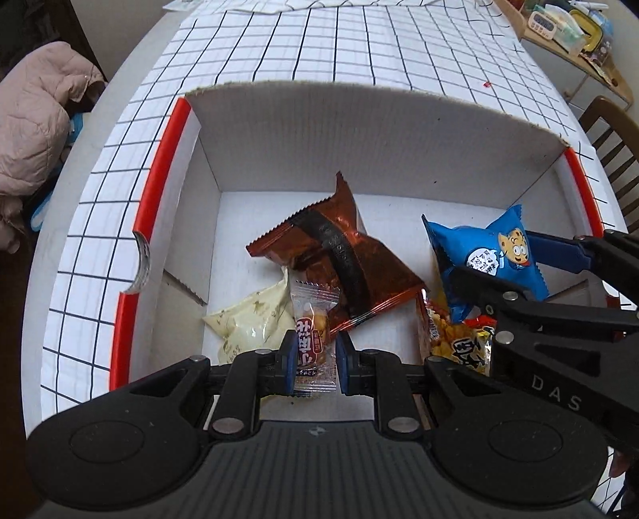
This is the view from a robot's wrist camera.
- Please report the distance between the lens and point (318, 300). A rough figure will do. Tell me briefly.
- Around 17 centimeters.
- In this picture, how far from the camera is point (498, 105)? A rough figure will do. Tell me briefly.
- Maybe 31 centimeters.
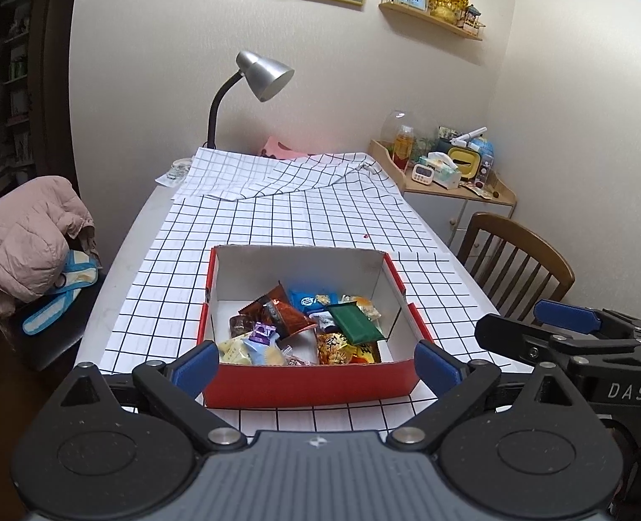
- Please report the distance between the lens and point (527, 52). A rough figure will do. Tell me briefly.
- Around 93 centimeters.
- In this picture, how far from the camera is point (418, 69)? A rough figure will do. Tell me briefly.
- Maybe 108 centimeters.
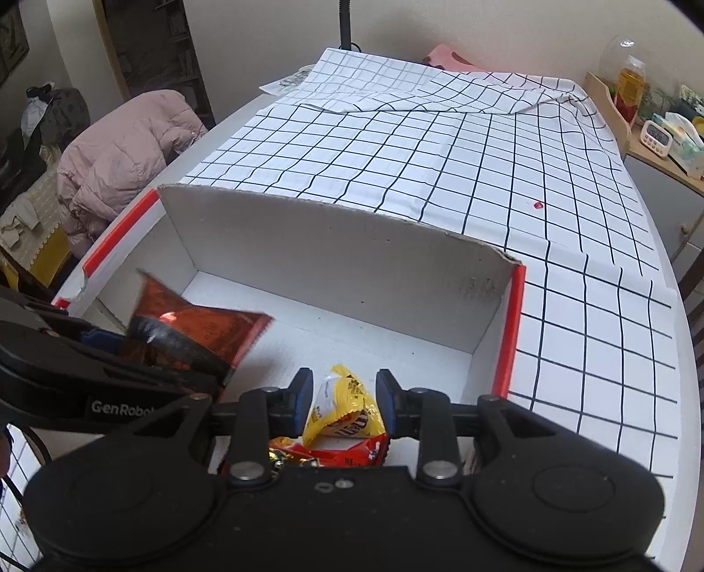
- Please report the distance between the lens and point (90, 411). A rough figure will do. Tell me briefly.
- Around 7 centimeters.
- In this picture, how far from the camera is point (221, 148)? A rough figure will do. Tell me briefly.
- Maybe 47 centimeters.
